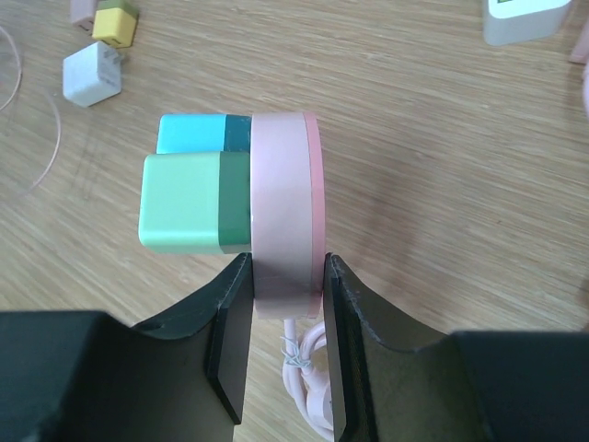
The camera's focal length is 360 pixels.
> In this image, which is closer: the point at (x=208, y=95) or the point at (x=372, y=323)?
the point at (x=372, y=323)
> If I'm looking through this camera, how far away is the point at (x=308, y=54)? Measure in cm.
32.5 centimeters
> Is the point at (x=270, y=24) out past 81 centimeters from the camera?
no
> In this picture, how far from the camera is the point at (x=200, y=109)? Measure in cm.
36.5 centimeters
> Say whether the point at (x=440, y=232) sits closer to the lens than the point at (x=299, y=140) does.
no
